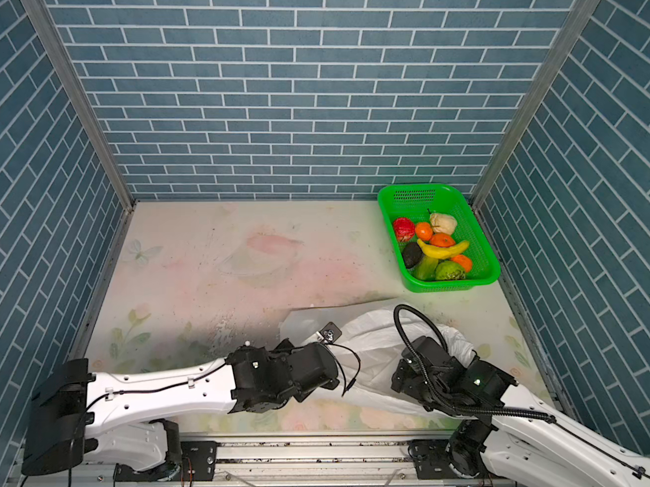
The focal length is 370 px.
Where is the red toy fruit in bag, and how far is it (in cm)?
(404, 228), 109.2 cm
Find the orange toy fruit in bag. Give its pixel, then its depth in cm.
(441, 239), 107.5 cm
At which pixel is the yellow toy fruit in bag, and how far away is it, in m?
(430, 252), 1.015 m
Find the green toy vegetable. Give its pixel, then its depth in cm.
(425, 269), 100.7 cm
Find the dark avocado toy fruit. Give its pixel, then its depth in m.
(413, 252), 1.041 m
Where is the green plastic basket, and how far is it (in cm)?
(438, 239), 107.3 cm
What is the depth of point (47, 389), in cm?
44.5
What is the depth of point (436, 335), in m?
0.748
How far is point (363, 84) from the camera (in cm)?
95.8
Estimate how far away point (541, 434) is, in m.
0.502
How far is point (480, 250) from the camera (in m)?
1.013
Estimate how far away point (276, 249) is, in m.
1.120
